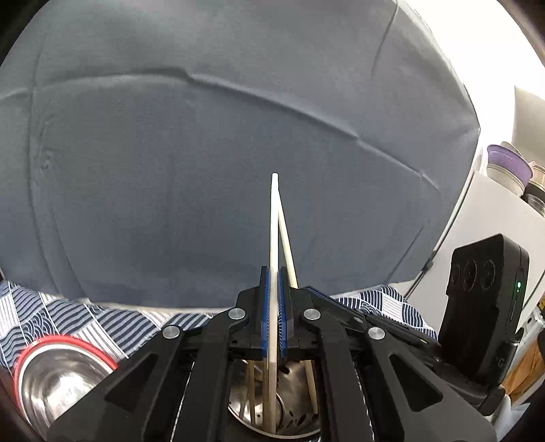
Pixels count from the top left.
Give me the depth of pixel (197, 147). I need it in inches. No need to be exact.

7

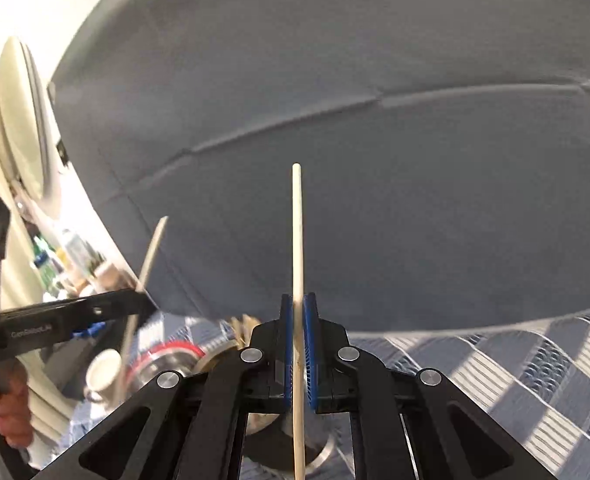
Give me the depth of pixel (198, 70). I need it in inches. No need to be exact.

9

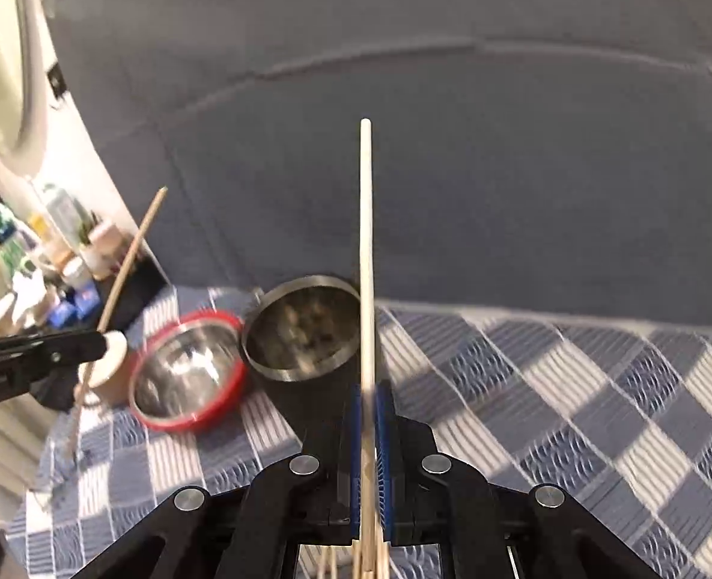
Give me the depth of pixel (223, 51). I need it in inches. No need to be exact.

12

